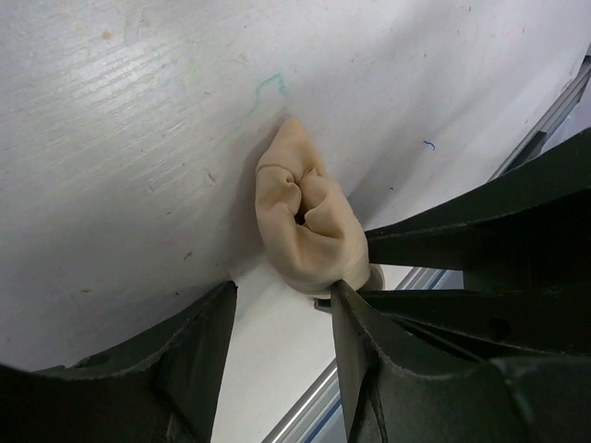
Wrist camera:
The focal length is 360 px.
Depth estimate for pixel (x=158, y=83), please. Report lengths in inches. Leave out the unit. 3.7
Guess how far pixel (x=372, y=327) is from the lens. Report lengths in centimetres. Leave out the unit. 9.4
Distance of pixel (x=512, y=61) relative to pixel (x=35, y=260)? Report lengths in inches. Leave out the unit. 13.4
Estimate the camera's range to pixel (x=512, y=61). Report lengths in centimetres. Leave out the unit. 28.7
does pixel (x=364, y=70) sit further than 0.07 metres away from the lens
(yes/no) Yes.
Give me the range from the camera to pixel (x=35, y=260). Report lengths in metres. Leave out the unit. 0.090
